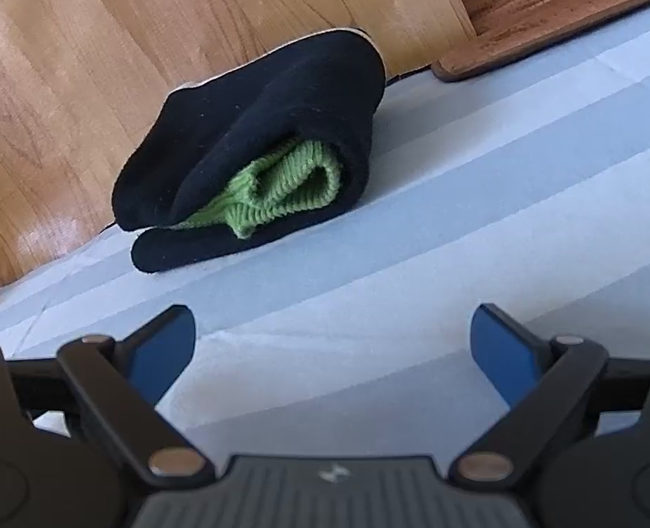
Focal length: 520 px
Camera distance of the spot at pixel (306, 521)?
Close to 5.2 centimetres.

Which is nearest the camera out of the spot at pixel (451, 227) and the spot at pixel (43, 146)?
The spot at pixel (451, 227), by the look of it.

Give the depth of the spot at pixel (313, 345) relative to the camera.
21.0 centimetres or so.

